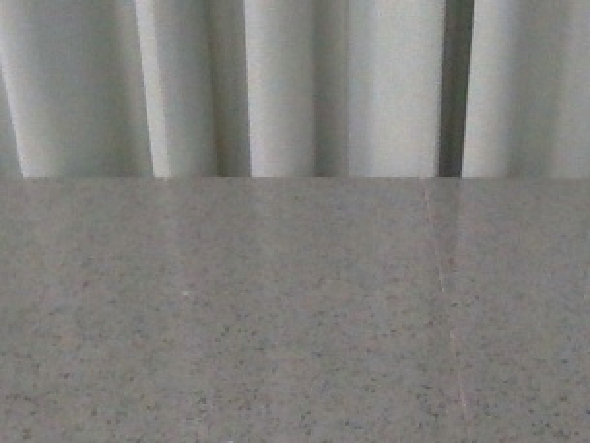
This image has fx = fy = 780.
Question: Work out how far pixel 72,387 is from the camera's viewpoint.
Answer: 0.382 meters

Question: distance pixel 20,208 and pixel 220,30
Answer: 0.209 meters

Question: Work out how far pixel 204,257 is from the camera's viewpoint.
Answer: 0.511 meters

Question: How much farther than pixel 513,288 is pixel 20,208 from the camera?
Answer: 0.125 meters

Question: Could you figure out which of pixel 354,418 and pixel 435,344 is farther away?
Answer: pixel 435,344

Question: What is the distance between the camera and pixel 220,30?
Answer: 0.632 meters

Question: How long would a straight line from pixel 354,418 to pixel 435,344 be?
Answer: 0.078 meters

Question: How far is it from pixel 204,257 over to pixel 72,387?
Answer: 0.151 meters

